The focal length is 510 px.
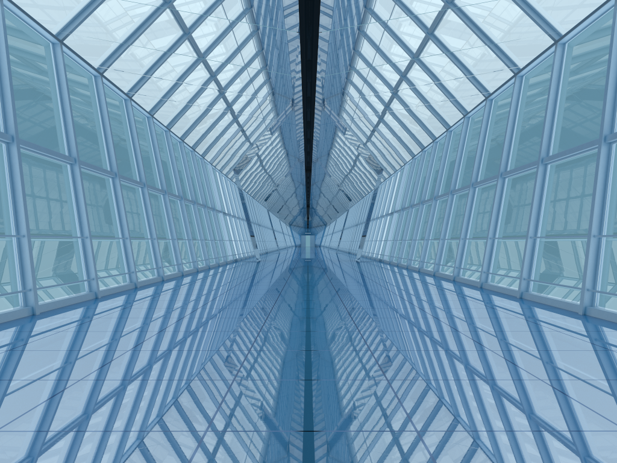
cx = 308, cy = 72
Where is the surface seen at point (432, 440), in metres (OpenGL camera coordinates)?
(0.57, -1.68, -2.33)

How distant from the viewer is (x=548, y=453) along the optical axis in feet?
7.17

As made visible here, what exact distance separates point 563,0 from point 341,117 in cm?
593

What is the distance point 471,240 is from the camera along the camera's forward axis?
25573 mm

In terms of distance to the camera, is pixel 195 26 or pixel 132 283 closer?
pixel 195 26

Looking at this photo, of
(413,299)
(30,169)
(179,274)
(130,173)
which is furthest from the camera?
(30,169)

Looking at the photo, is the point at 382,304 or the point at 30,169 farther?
the point at 30,169

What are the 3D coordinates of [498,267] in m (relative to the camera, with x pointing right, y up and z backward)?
(9.50, -9.77, -25.49)

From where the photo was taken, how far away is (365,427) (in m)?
2.50

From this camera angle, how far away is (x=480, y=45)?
8.92m

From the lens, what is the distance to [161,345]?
4.47 metres

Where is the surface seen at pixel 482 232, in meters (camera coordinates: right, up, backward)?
(8.89, -8.15, -26.01)

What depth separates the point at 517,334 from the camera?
4.99m

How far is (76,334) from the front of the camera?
5.02 meters

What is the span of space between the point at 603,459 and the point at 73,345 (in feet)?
13.5

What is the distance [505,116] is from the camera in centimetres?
3309

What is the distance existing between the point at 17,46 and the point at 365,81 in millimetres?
38749

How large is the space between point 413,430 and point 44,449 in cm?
168

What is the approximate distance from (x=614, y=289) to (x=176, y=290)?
30994 mm

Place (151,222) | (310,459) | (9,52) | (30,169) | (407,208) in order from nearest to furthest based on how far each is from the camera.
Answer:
(310,459)
(151,222)
(407,208)
(30,169)
(9,52)

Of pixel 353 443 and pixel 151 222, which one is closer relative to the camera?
pixel 353 443

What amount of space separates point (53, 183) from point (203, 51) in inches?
1077

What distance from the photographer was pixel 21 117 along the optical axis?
35885mm
